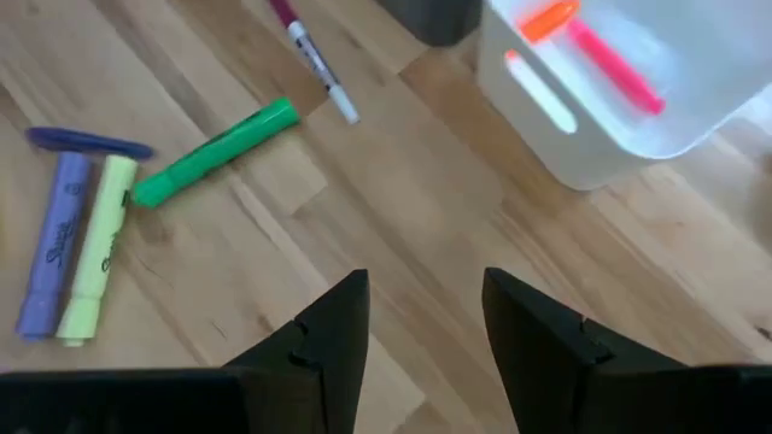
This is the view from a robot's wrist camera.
> Give an estimate of the overall length of the purple marker seen at <36, 324>. Report lengths in cm. Digits only.
12.1
> Would you say the white bin seen at <692, 42> or the purple marker seen at <36, 324> is farther from the camera?
white bin
> What distance separates the green highlighter seen at <278, 116> from the camera? Report lengths in cm. Digits only.
26.5
